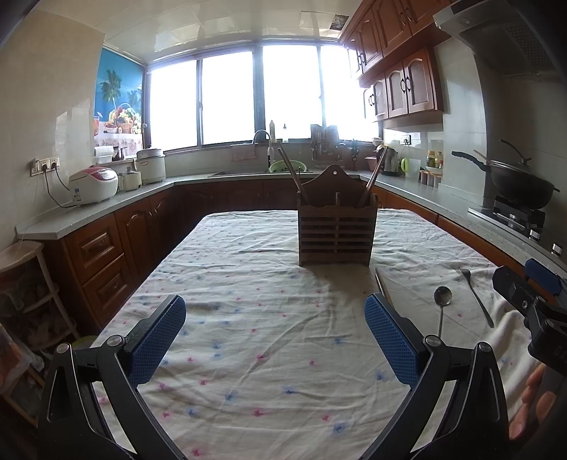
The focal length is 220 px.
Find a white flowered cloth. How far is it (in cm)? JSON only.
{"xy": [274, 366], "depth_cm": 20.3}
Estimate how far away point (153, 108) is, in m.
2.003
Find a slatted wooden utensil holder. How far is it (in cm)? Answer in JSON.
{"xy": [335, 230], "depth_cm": 38.2}
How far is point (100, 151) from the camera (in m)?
1.254
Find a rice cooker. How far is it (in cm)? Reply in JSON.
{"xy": [150, 160], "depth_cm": 153.5}
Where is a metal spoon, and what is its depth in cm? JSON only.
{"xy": [443, 296], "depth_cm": 25.7}
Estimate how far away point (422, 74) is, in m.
0.801
